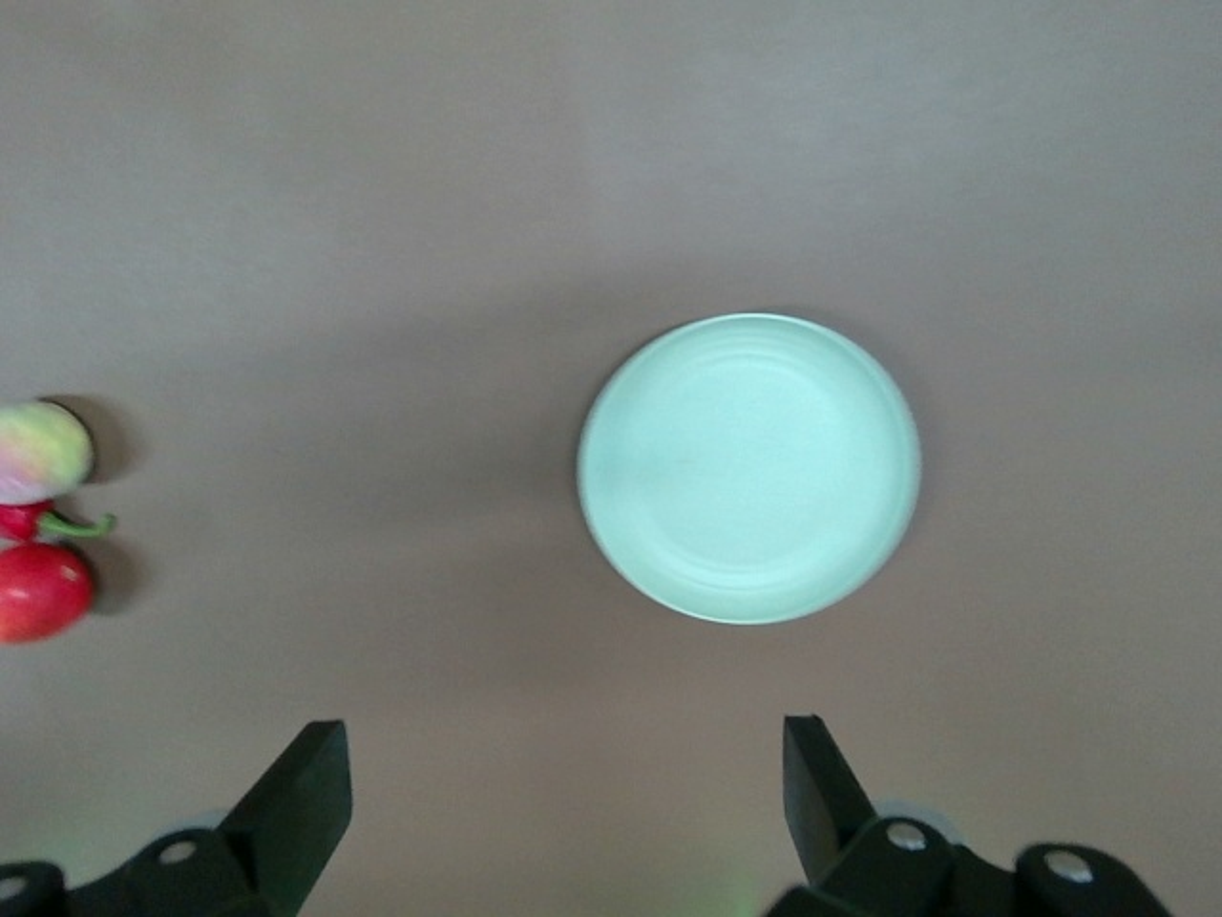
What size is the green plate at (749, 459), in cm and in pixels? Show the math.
Actual size: about 22.7 cm
Edge pixels: (579, 469), (919, 469)
Size in the image = 919 - 579 = 340 px
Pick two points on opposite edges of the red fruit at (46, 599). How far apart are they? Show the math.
Actual size: about 7.0 cm
Edge pixels: (46, 545), (46, 637)
Size in the image = 637 - 545 = 92 px
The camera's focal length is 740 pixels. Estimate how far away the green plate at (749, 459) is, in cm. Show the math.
Depth = focal length * actual size / size in the image = 740 * 22.7 / 340 = 49.4 cm
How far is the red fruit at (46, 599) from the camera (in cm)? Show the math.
Depth = focal length * actual size / size in the image = 740 * 7.0 / 92 = 56.3 cm
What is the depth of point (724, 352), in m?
0.488
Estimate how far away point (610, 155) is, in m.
0.464
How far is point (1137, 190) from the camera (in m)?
0.439
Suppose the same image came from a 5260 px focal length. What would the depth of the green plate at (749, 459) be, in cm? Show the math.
Depth = focal length * actual size / size in the image = 5260 * 22.7 / 340 = 351.2 cm
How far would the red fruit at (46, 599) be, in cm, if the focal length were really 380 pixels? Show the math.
Depth = focal length * actual size / size in the image = 380 * 7.0 / 92 = 28.9 cm
